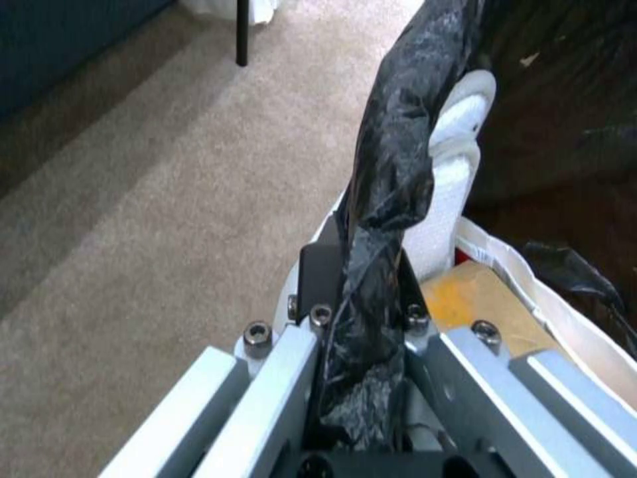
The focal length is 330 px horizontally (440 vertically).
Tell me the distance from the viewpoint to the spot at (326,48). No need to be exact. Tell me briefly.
81 centimetres, roughly.
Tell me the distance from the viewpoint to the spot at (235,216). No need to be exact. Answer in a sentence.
That's 53 centimetres.
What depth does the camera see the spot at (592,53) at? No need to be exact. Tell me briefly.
Around 15 centimetres.
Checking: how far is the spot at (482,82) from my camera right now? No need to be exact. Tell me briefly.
Around 14 centimetres.
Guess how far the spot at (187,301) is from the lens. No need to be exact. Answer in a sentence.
That's 45 centimetres.
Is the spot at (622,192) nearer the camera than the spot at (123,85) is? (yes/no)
Yes.
